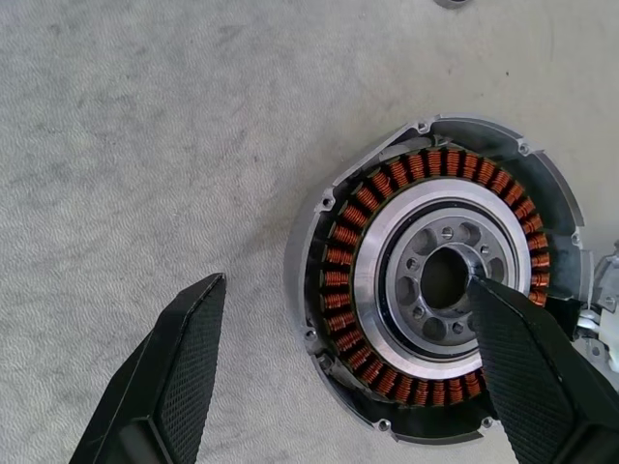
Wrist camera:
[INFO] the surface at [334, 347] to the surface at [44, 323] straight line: 83 mm
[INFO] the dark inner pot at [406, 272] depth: No dark inner pot in view
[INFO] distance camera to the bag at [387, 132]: No bag visible
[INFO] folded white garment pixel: Not in this picture
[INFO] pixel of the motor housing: [439, 280]
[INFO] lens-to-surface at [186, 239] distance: 118 mm
